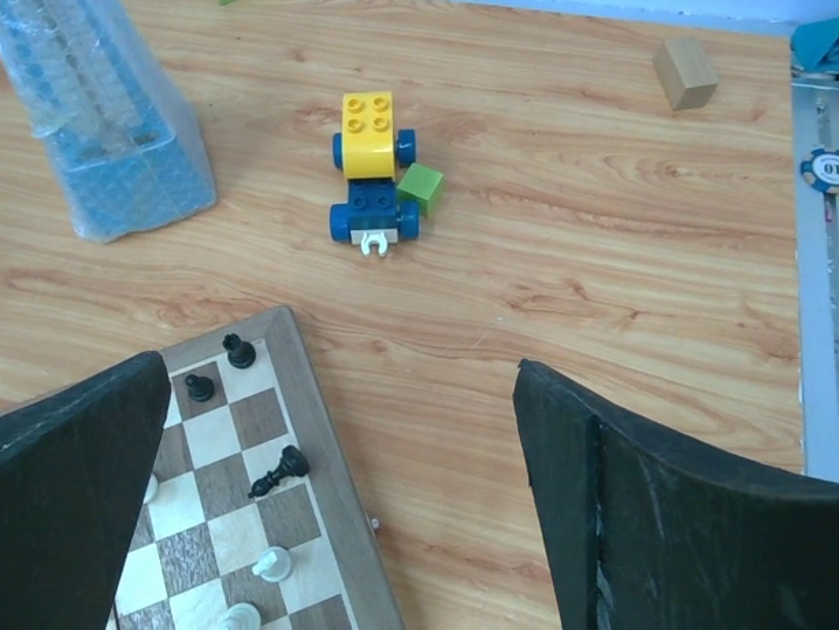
Prompt: Tell me how far into the scene the yellow block located at column 366, row 117 sits, measured from the camera. Answer in mm.
Response: 368

Prompt: From the tips of the fingers, how far is it to the chessboard located at column 204, row 533? Answer in mm.
Response: 229

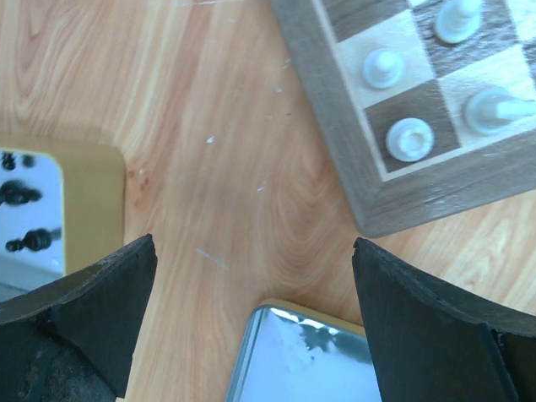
Prompt: Tell me how far into the scene the chessboard located at column 522, row 56 sits, measured from the camera. Answer in mm.
Response: 137

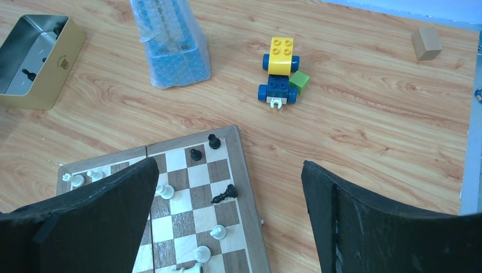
Prompt: Tell me how far into the scene the yellow block located at column 282, row 42 sits, measured from the camera. Answer in mm.
Response: 353

